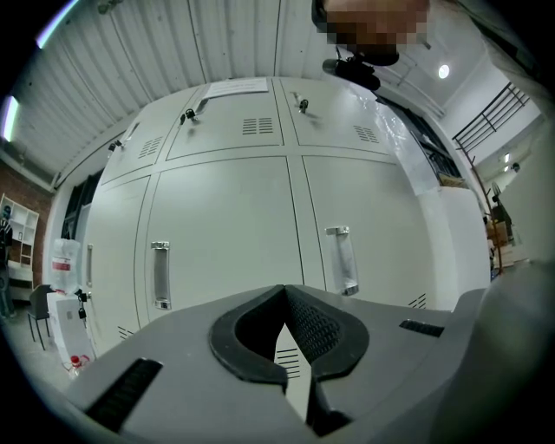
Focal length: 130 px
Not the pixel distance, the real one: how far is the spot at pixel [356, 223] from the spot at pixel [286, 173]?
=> 14.7 cm
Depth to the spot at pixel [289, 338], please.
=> 14.5 cm
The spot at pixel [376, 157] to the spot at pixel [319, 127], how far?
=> 15.7 cm
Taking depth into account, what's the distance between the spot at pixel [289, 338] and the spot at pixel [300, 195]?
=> 21.5 cm
